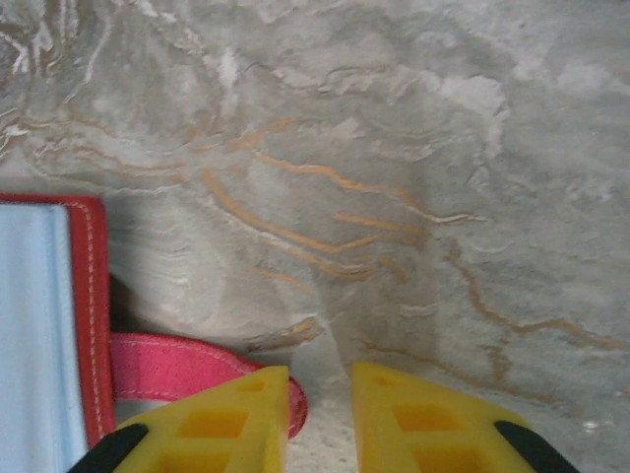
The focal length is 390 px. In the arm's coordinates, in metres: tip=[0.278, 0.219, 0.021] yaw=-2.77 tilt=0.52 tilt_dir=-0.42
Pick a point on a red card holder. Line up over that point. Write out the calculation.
Red card holder: pixel (152, 367)
Where the gripper would land: (329, 372)
Error right in the image ~ -0.054 m
Error up in the image ~ -0.005 m
Image right, in the arm's axes = (cos(yaw), sin(yaw)) = (cos(-2.77), sin(-2.77)) = (-0.932, -0.363)
Image up, in the arm's axes = (-sin(yaw), cos(yaw)) = (0.363, -0.932)
Move = error right * image right + error up * image up = -0.054 * (-0.932, -0.363) + (-0.005) * (0.363, -0.932) = (0.049, 0.024) m
Target = tip + move = (0.278, 0.219) + (0.049, 0.024) = (0.327, 0.243) m
Length of the move = sqrt(0.049**2 + 0.024**2) = 0.055 m
Lined up to begin with (within 0.02 m)? 0.055 >= 0.02, so no
